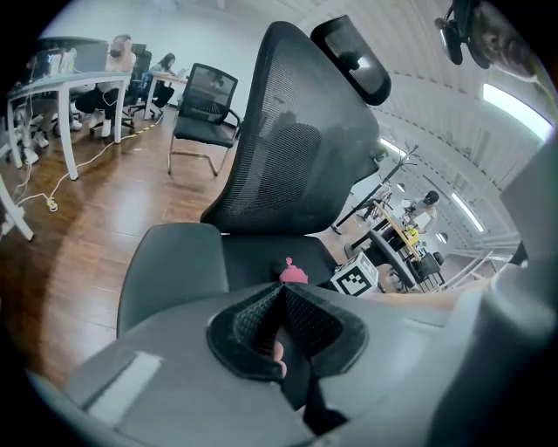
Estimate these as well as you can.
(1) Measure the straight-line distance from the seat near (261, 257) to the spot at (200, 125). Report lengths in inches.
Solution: 49.2 inches
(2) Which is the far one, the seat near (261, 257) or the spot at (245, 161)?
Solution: The seat near (261, 257)
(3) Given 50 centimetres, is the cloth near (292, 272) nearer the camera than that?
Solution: Yes
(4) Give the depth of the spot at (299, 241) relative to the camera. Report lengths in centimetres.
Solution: 48.6 centimetres
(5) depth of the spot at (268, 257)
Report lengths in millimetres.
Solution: 372 millimetres
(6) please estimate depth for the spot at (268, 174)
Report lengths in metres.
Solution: 0.283 metres
